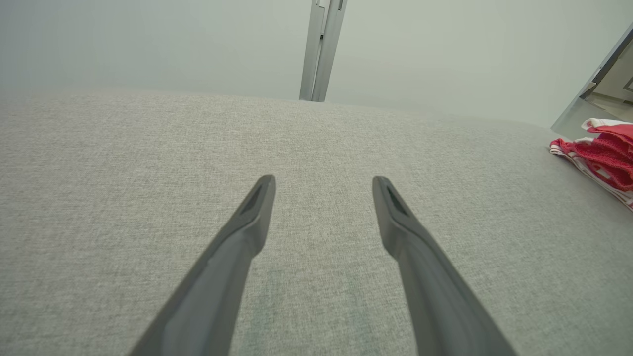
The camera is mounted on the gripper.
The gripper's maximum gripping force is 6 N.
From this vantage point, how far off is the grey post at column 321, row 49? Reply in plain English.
59.8 centimeters from the camera.
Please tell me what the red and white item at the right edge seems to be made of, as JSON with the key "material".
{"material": "fabric"}
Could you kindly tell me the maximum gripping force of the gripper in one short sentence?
The gripper's maximum gripping force is 6 N.
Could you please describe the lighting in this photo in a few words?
Soft and even
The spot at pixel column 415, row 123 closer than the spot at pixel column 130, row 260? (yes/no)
No
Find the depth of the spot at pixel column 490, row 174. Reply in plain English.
The depth is 27.1 centimeters.
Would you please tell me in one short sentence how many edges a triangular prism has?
A triangular prism has nine edges.
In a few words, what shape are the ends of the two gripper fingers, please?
Narrow with rounded tips
